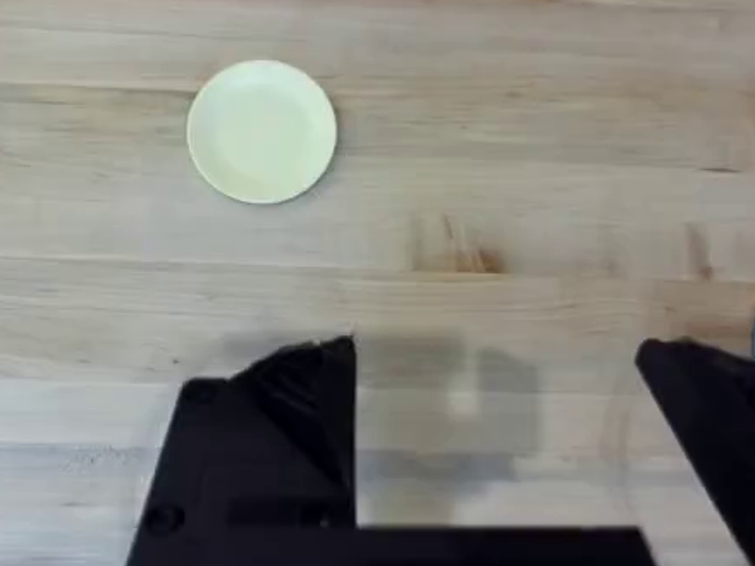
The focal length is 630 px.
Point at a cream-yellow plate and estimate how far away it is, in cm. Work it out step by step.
Pixel: (263, 128)
Edge pixels: (188, 131), (336, 131)
Span in the image = 336 - 188 = 148 px
Actual span ≈ 11.5 cm
Distance = focal length × actual span / span in the image = 630 × 11.5 / 148 = 49.0 cm
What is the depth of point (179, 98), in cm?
49.3
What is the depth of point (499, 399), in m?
0.476
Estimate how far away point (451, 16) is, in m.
0.508
